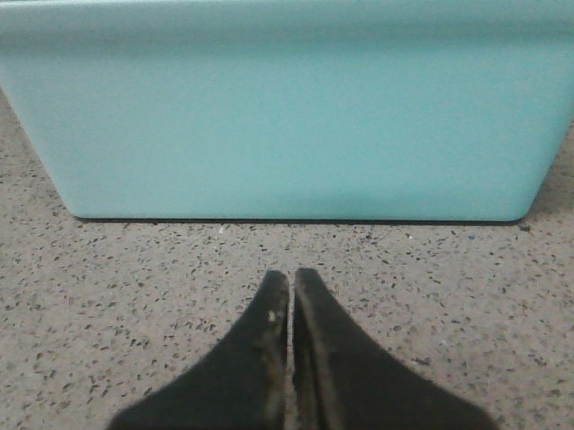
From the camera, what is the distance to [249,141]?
0.183 m

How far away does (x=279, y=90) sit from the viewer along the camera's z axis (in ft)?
0.547

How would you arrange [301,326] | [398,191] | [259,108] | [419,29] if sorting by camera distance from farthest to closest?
1. [398,191]
2. [259,108]
3. [419,29]
4. [301,326]

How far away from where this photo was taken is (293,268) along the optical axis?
0.195 metres

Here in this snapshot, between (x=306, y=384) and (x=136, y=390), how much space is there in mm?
97

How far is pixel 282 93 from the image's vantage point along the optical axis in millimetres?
167

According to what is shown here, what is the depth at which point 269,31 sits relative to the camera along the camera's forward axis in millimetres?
152

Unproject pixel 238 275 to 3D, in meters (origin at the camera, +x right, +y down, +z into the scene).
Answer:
(-0.021, 0.026, 0.193)

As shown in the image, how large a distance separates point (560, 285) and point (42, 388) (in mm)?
198

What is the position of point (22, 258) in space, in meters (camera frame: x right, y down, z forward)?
(-0.121, 0.020, 0.207)

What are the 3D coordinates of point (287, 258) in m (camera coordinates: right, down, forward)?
(0.000, 0.020, 0.200)

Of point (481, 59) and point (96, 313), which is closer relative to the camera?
point (481, 59)

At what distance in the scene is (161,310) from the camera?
0.592ft

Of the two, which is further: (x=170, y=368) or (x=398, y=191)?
(x=398, y=191)

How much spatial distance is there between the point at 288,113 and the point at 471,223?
0.106 meters

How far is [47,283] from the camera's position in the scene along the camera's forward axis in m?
0.194

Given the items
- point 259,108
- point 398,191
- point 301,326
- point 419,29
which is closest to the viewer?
point 301,326

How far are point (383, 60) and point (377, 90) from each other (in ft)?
0.038

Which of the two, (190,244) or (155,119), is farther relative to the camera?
(190,244)

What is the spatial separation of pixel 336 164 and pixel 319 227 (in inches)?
1.53

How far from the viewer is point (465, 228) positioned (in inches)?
8.32

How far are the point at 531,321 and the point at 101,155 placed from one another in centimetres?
18.5

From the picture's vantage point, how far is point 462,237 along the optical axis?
0.207 m
